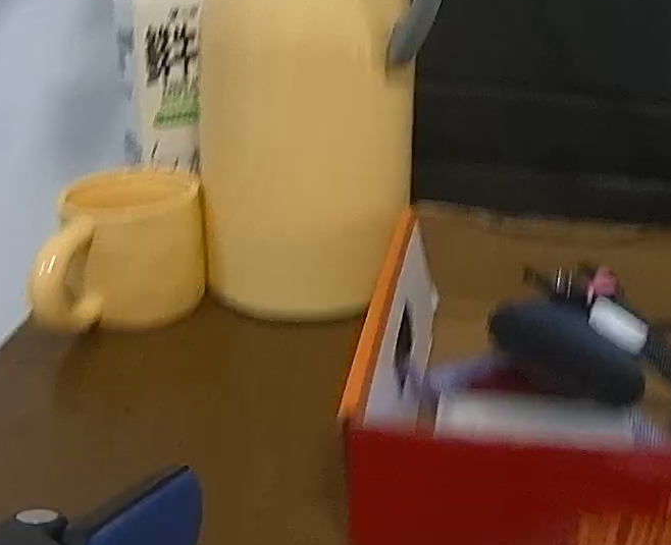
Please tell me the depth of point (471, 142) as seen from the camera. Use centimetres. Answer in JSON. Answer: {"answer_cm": 57.9}
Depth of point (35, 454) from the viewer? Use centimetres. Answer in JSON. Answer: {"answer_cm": 35.8}
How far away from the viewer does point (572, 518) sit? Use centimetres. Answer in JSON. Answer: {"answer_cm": 26.2}
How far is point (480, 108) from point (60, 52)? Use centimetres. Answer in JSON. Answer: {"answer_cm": 43.1}
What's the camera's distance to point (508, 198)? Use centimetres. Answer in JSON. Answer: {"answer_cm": 58.9}
